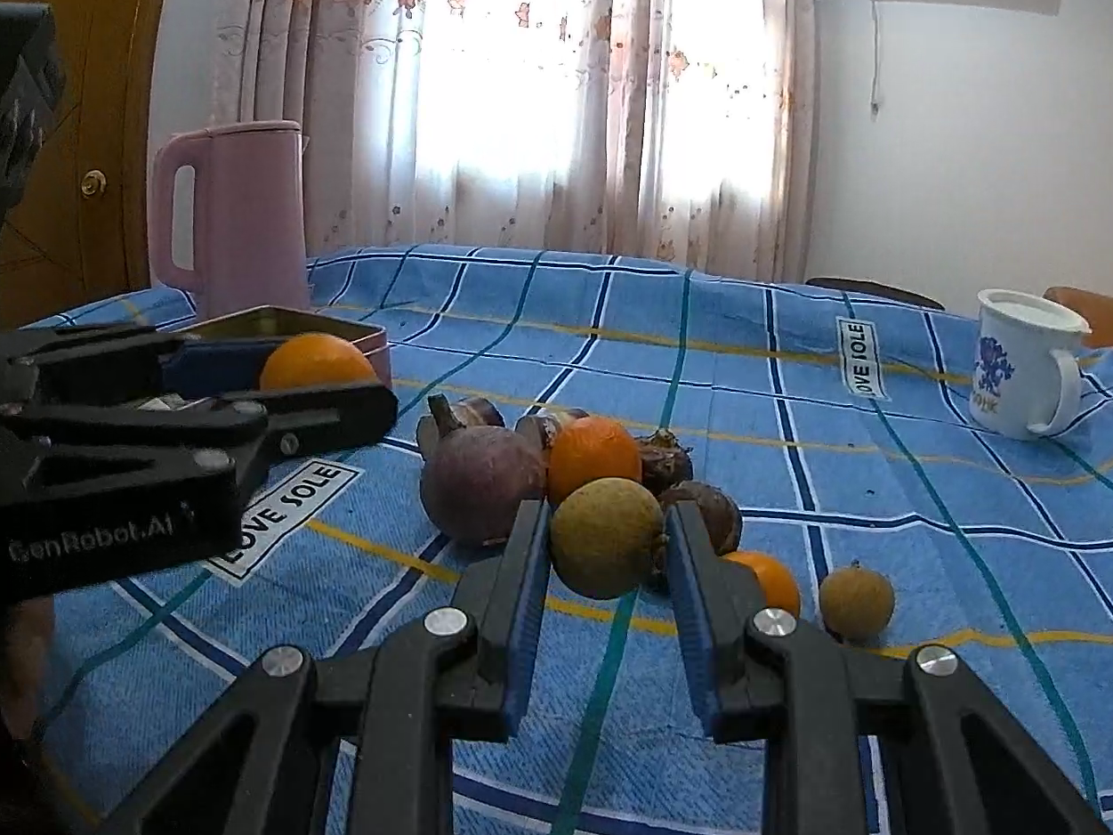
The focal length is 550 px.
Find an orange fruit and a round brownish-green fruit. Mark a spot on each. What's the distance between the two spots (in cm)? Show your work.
Orange fruit: at (594, 448), depth ~ 21.0 cm
Round brownish-green fruit: at (604, 532), depth ~ 10.7 cm
Difference in the image plane ~ 0.5 cm
Depth difference = 21.0 - 10.7 = 10.3 cm
Straight-line distance = sqrt(difference in the image plane**2 + depth difference**2) = sqrt(0.5**2 + 10.3**2) = 10.3 cm
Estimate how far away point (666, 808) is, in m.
0.103
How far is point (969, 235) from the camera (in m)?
1.956
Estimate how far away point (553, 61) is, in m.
1.344
